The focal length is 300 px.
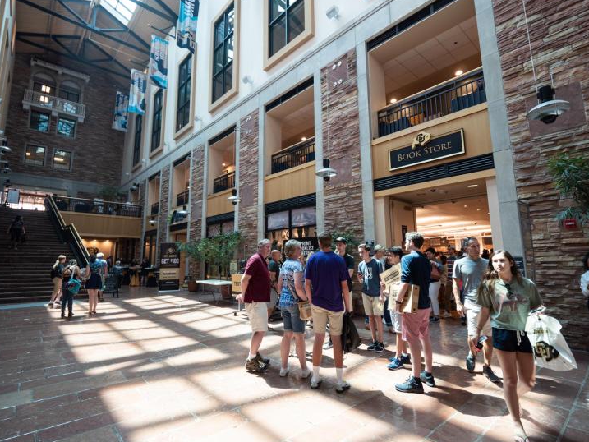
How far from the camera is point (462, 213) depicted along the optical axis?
10504 millimetres

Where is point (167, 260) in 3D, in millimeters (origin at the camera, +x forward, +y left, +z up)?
(12526, 5218, -1632)

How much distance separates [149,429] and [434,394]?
259 cm

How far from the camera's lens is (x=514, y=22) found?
551 cm

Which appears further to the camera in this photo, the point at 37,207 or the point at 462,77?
the point at 37,207

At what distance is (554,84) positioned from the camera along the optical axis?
4.92 m

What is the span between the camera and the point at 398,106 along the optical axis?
25.0ft

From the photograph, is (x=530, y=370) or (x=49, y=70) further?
(x=49, y=70)

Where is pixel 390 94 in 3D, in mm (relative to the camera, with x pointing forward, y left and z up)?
(10742, -3432, 4500)

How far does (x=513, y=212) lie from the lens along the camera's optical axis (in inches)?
205

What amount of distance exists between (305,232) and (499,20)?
21.9 ft

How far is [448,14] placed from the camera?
6856 mm

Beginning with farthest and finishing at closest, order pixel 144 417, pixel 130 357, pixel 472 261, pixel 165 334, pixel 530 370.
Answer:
pixel 165 334
pixel 130 357
pixel 472 261
pixel 144 417
pixel 530 370

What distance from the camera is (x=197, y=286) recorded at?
13.7 meters

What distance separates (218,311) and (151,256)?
503 inches

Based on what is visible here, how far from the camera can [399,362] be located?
372 centimetres

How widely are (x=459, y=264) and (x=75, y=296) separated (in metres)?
12.5

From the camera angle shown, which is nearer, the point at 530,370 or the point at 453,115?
the point at 530,370

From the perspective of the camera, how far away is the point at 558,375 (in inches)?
134

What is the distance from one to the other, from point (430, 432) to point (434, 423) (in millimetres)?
150

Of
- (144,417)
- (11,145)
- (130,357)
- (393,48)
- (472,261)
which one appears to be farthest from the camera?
(11,145)

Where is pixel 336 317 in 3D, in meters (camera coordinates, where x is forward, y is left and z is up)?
(3.14, -0.44, -1.00)

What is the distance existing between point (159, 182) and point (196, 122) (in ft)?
19.7
